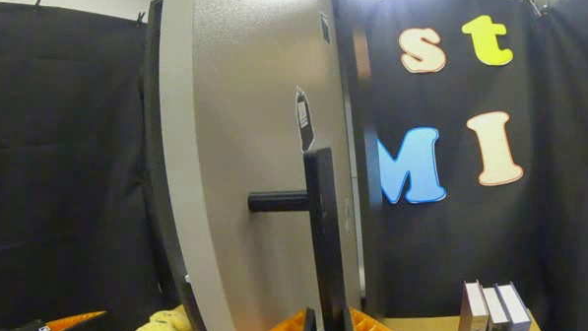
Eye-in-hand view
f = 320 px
How far is the door at pixel [247, 153] from me, looking through this camera? It's about 13.9 centimetres away.
What distance is point [456, 200] from the camera at? 100.6 centimetres from the camera.
How far away from the viewer does point [459, 92] sit? 105.5 centimetres, roughly.
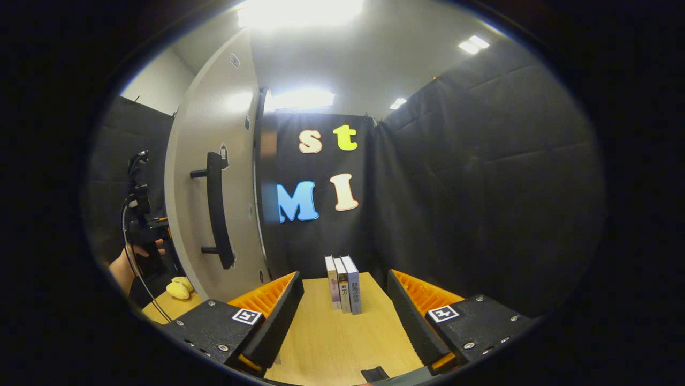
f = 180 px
How far is point [325, 173] from me, looking through this camera? It's about 122.9 centimetres away.
What distance is point [279, 170] from the camera at? 115.2 centimetres from the camera.
How far away from the viewer does point [287, 132] sit? 123.3 centimetres, roughly.
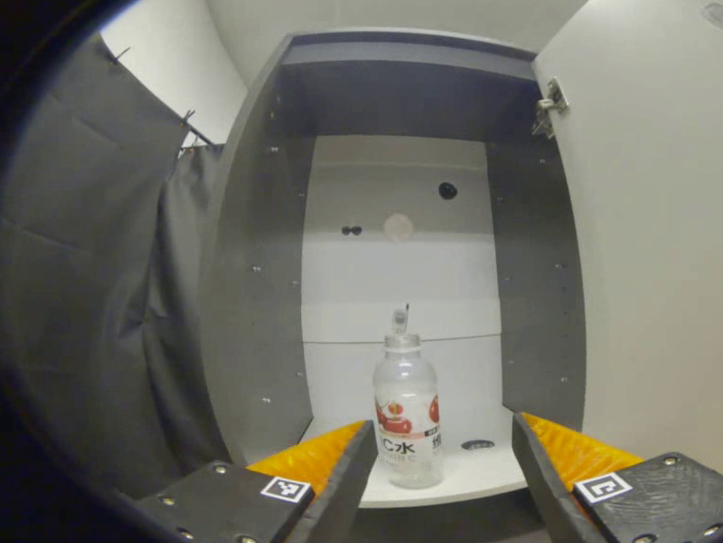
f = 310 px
How far is the bottle at pixel [405, 424] from me, looking through this camera? It's about 25.9 centimetres away.
What distance is the white shelf at pixel [486, 475] from the camera at? 25.9 centimetres from the camera.
How far away from the viewer does point [576, 384] sit? 26.1 centimetres, roughly.
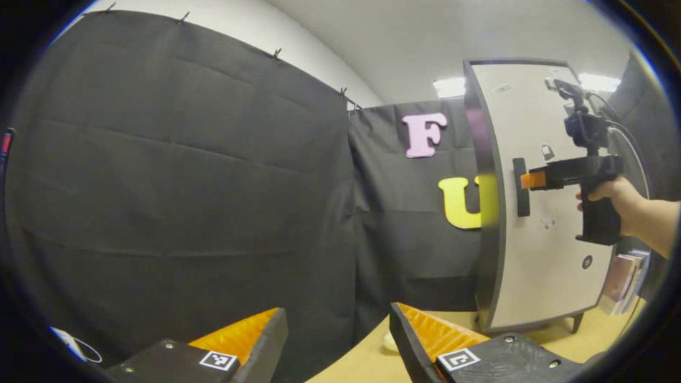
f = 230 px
How far is the handle at pixel [522, 187] from me, looking through this camera? It's about 44.0 centimetres away.
What distance is point [405, 185] from the camera at? 132.3 centimetres from the camera.
How far away from the viewer does point [358, 295] sit? 120.2 centimetres, roughly.
